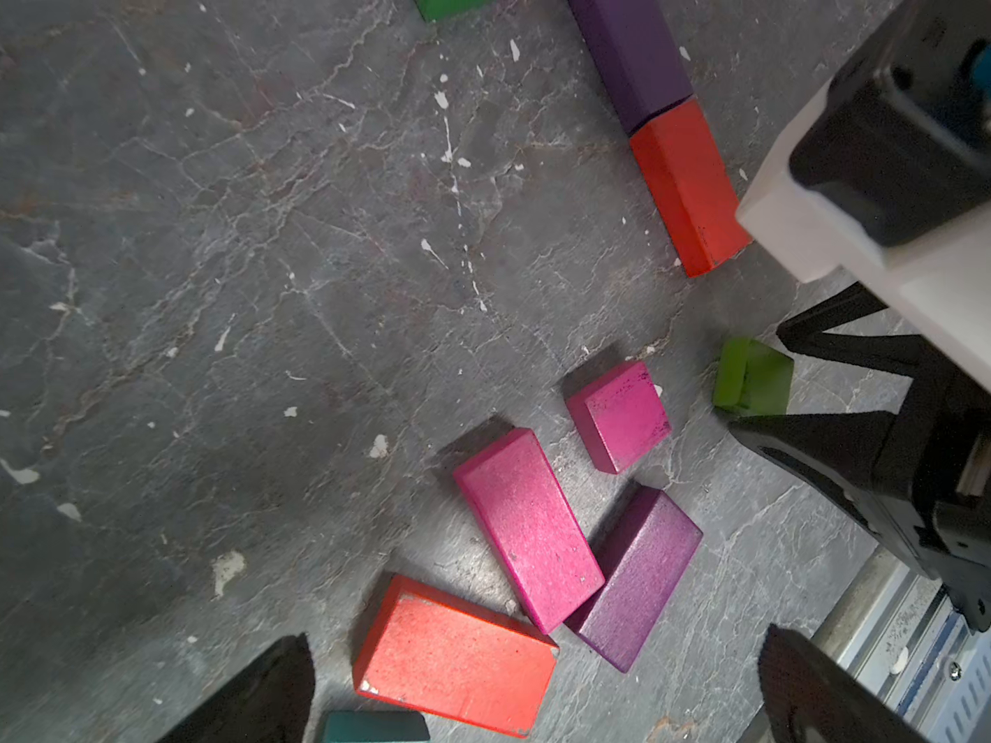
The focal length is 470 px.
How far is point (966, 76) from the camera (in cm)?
8.2
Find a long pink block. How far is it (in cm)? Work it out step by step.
Location: (508, 484)
Edges: (488, 446), (576, 607)
Size in pixels = √((576 - 488)² + (607 - 446)²) = 183 px
Physical size ≈ 6.2 cm
Distance from the camera = focal length · physical size / size in pixels = 470 · 6.2 / 183 = 15.9 cm
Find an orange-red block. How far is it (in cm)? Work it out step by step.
Location: (457, 661)
Edges: (370, 631), (544, 694)
Size in pixels = √((544 - 370)² + (694 - 631)²) = 185 px
Physical size ≈ 6.2 cm
Distance from the camera = focal length · physical size / size in pixels = 470 · 6.2 / 185 = 15.8 cm
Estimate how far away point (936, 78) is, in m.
0.08
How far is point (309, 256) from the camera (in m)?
0.14
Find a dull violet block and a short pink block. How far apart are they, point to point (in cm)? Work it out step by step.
Dull violet block: at (653, 542), depth ≈ 18.1 cm
Short pink block: at (616, 408), depth ≈ 17.4 cm
Offset across the image ≈ 5.1 cm
Depth offset = 18.1 - 17.4 = 0.7 cm
Straight-line distance = √(offset across the image² + depth offset²) = √(5.1² + 0.7²) = 5.1 cm
